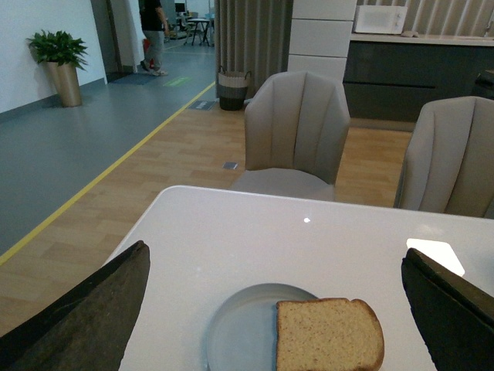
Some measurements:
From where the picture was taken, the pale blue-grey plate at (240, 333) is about 45 centimeters away.
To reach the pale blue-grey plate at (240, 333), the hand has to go left.
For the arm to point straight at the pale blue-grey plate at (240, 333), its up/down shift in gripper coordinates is 34 centimeters down.
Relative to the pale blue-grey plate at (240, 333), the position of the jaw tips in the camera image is higher.
